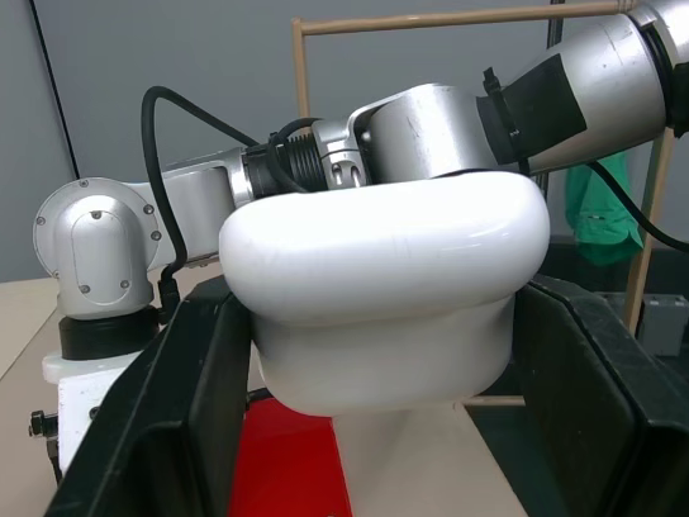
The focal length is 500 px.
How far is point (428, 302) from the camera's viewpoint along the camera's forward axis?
3.12 inches

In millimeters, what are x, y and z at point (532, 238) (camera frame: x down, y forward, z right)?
(-3, 78, 29)

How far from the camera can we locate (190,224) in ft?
0.89

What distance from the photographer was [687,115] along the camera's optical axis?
0.24 metres

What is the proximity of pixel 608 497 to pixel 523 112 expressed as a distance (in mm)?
224

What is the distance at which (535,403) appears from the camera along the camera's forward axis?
8.4cm

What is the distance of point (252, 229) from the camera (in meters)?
0.08

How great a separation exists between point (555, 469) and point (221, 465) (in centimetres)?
5.0

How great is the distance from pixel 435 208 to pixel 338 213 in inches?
0.59

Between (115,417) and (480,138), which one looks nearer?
(115,417)

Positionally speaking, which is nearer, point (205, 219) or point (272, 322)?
point (272, 322)

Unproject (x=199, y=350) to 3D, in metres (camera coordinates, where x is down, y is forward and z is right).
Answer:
(0.013, 0.069, -0.020)

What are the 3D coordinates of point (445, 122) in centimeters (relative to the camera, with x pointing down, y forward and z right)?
(-6.4, 23.5, 4.7)

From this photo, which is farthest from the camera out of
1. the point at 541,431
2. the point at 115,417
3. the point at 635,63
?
the point at 635,63

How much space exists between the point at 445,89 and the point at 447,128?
0.074 feet

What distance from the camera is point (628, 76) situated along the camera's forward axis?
0.24 m

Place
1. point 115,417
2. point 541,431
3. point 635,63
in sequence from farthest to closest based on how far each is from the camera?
point 635,63 > point 541,431 > point 115,417

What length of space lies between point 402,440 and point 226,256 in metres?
0.28

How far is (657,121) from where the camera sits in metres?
0.25

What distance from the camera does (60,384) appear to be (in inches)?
9.21

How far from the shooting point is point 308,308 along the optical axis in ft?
0.26

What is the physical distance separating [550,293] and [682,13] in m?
0.23

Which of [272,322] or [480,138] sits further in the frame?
[480,138]
